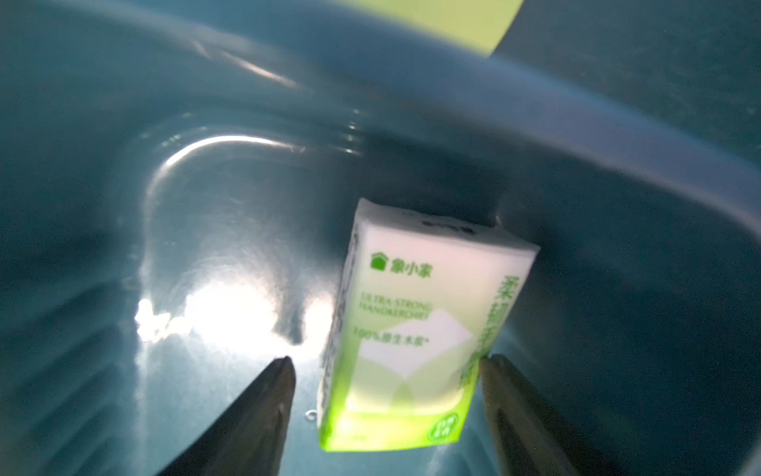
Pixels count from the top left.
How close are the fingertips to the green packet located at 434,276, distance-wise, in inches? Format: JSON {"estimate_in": 1.9}
